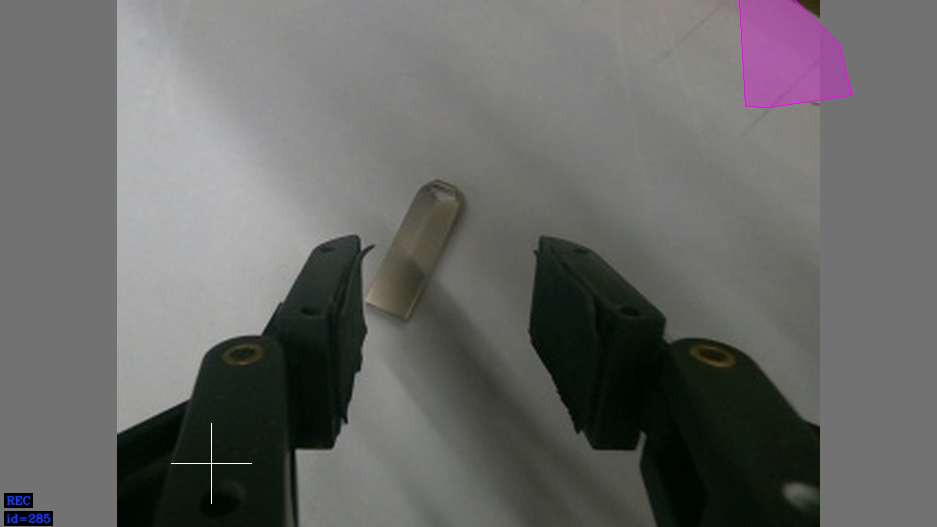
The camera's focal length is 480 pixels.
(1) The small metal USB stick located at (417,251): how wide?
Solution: 1.4 cm
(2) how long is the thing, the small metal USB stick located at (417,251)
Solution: 3.9 cm
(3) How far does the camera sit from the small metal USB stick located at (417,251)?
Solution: 12.6 cm
